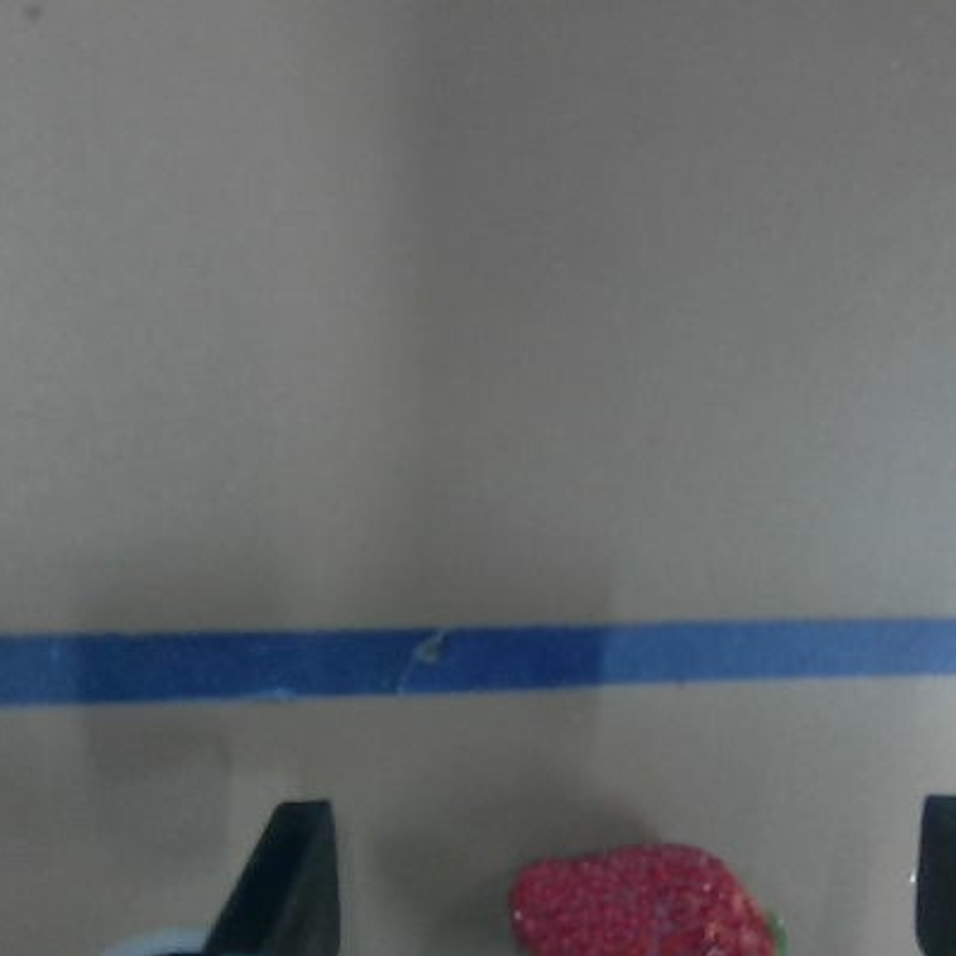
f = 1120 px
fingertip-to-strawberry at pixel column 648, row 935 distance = 0.5 inches
